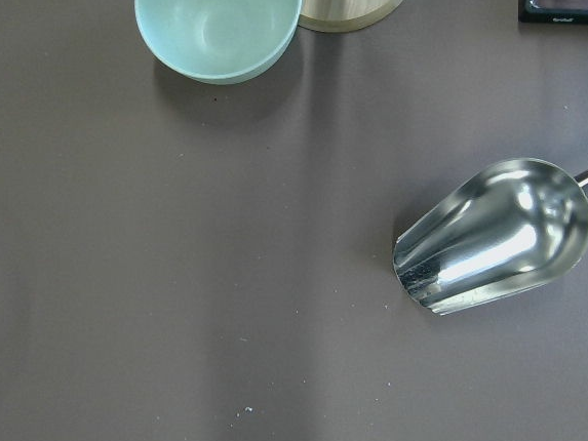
What depth would a depth sensor at the camera report for the spot at column 307, row 67? A rough figure will do.

42 centimeters

Range to the spot at column 44, row 10? A rough figure will do.

45 centimeters

How far is it from the spot at column 99, row 410 over to the spot at column 44, row 10? A rough figure will do.

37 centimeters

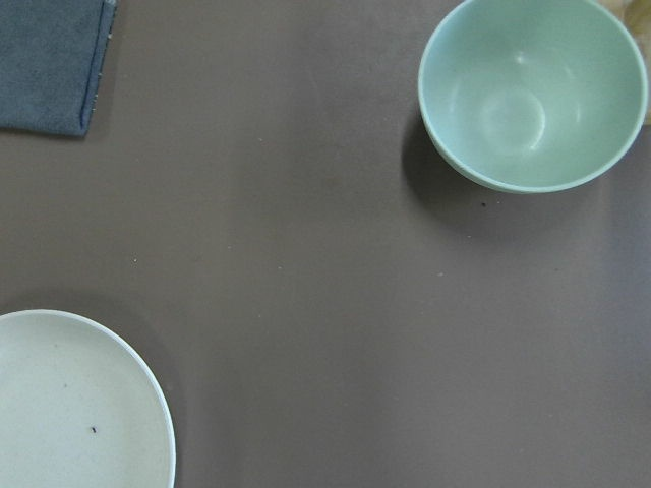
What depth would a depth sensor at the camera report for the spot at column 292, row 188? A rough figure will do.

34 centimeters

Range to the spot at column 170, row 275? A rough figure will do.

35 centimeters

How far is it from the spot at column 117, row 87 over to the spot at column 397, row 36? A rough figure will do.

22 centimeters

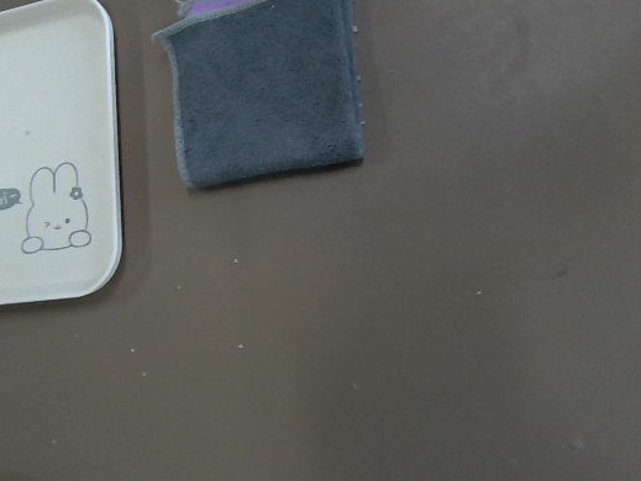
What depth would a depth sensor at the camera report for the spot at column 276, row 200? A rough figure will do.

37 centimeters

Range to the spot at column 227, row 5? A rough figure will do.

38 centimeters

How far is it from the spot at column 276, row 200 over to the spot at column 230, row 332? A rough figure will do.

9 centimeters

